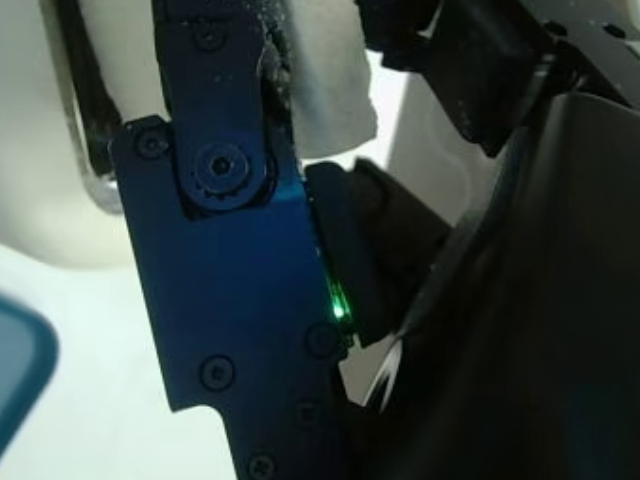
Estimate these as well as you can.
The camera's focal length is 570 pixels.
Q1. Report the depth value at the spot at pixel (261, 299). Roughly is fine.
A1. Relative to the camera, the spot at pixel (261, 299) sits at a depth of 7 centimetres.

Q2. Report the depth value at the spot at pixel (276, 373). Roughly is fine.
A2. Relative to the camera, the spot at pixel (276, 373) sits at a depth of 7 centimetres.

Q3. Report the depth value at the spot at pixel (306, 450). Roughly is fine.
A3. Relative to the camera, the spot at pixel (306, 450) sits at a depth of 7 centimetres.

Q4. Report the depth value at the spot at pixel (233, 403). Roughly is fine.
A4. Relative to the camera, the spot at pixel (233, 403) sits at a depth of 7 centimetres.

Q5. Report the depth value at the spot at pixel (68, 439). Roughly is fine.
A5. Relative to the camera, the spot at pixel (68, 439) sits at a depth of 38 centimetres.

